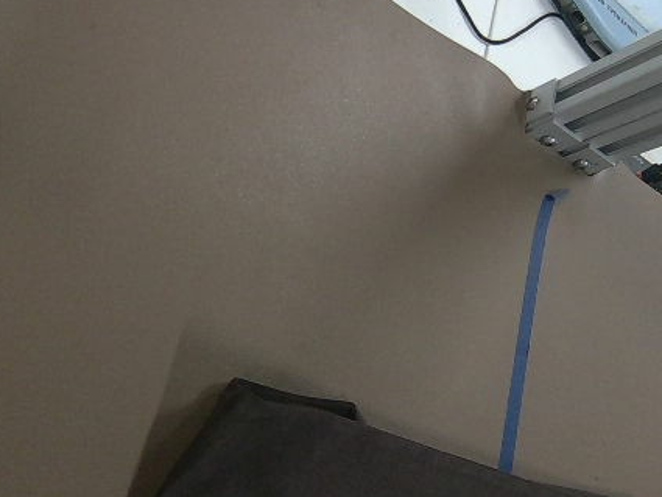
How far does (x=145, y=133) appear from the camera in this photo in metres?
0.321

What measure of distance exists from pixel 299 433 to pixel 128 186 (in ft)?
0.436

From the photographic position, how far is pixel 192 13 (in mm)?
345

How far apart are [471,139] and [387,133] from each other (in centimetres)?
6.2

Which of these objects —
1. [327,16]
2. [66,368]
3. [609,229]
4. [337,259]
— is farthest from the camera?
[609,229]

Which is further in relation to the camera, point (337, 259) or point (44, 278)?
point (337, 259)

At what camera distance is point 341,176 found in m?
0.372

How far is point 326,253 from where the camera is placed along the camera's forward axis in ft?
1.176

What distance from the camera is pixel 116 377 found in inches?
11.58

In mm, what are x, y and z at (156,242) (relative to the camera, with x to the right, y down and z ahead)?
(-74, -3, 314)

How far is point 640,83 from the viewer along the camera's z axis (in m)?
0.383

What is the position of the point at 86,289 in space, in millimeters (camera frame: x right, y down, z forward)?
(-97, 16, 295)

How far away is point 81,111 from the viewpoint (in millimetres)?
308

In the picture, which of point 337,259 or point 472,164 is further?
point 472,164

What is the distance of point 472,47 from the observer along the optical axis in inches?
23.84

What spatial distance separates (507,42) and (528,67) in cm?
3.1

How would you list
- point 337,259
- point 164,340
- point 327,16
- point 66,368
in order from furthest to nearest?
point 327,16
point 337,259
point 164,340
point 66,368

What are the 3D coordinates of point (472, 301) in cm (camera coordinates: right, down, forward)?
(7.9, 3.0, 40.3)

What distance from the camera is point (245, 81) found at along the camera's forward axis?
1.157ft

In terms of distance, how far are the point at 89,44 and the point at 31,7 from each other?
0.087 feet

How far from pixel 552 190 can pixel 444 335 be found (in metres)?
0.135

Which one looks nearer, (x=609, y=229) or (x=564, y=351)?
(x=564, y=351)

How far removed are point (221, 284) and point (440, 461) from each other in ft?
0.476
